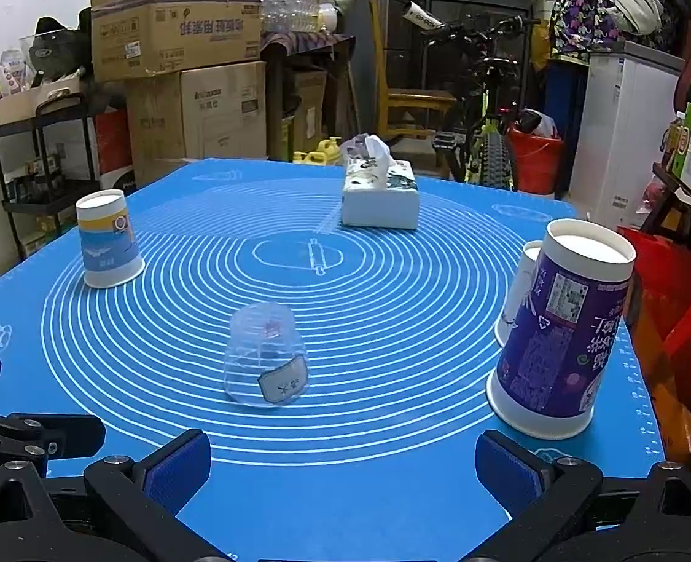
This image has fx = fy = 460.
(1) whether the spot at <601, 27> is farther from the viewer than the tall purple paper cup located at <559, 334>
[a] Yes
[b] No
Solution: a
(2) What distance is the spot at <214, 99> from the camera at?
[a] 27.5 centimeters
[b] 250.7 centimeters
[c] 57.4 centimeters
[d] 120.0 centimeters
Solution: d
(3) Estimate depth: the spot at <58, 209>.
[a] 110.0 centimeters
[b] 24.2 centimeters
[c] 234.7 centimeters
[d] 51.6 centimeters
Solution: a
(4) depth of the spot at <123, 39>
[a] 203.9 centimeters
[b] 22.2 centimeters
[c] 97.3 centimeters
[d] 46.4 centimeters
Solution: c
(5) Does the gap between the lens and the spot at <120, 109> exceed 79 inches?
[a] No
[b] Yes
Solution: a
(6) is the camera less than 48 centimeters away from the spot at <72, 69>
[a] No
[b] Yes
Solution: a
